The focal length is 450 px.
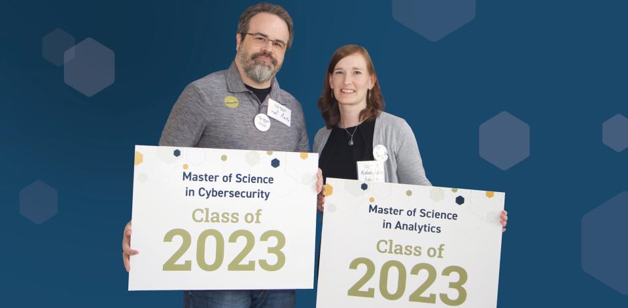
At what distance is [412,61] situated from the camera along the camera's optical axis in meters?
3.29

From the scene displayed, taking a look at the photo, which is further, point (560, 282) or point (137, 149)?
point (560, 282)

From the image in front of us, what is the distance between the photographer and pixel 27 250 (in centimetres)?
311

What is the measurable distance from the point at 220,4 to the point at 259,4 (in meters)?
1.18

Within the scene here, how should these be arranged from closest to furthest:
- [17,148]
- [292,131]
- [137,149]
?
[137,149]
[292,131]
[17,148]

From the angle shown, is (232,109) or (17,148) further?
(17,148)

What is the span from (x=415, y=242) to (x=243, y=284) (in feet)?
2.42

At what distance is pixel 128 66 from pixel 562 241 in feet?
11.0

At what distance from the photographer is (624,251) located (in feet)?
10.4

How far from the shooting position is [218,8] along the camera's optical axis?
329 cm

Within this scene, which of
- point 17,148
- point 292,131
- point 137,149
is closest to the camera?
point 137,149

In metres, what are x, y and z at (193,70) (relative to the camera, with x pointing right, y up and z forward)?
(-0.88, 0.61, 3.29)

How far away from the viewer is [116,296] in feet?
10.6

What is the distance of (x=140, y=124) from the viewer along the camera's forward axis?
3254mm

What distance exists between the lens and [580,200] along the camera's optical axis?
10.6 feet

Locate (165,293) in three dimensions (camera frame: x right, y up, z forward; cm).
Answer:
(-108, -102, 330)

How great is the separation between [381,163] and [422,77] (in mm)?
1318

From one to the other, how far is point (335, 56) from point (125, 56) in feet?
5.56

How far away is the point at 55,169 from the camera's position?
10.3 ft

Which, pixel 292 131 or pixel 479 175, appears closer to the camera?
pixel 292 131

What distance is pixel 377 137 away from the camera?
7.42ft

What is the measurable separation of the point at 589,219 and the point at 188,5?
3266mm

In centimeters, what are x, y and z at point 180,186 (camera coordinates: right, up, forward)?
(-54, -13, 183)
